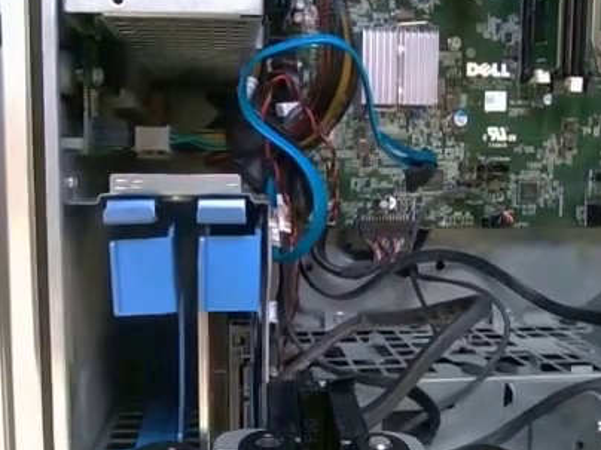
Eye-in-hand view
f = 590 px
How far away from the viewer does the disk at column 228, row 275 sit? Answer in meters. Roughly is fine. 0.20 m.
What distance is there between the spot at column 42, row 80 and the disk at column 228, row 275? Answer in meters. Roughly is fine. 0.09 m.
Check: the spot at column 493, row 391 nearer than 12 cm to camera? No.
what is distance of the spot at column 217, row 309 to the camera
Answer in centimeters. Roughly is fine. 20 cm.
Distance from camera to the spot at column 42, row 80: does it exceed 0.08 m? Yes.
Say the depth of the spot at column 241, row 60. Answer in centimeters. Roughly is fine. 26 cm.
